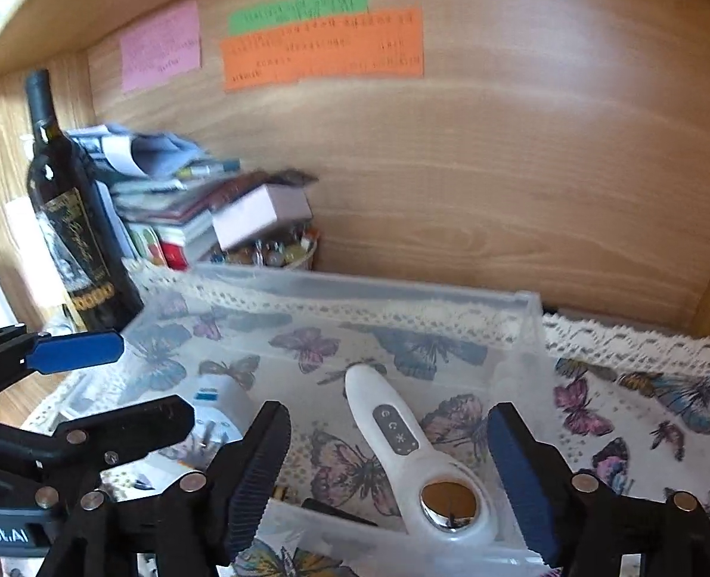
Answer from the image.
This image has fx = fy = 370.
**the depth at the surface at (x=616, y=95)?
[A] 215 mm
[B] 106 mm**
A

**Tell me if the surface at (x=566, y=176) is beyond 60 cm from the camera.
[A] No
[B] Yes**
A

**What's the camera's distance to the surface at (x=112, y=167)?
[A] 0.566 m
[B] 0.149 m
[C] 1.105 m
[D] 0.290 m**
D

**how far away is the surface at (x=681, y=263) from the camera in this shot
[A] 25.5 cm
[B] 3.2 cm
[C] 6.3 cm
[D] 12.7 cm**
A

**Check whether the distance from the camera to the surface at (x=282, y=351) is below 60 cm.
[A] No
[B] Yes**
B

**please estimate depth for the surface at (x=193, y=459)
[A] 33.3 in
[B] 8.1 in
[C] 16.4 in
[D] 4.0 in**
B

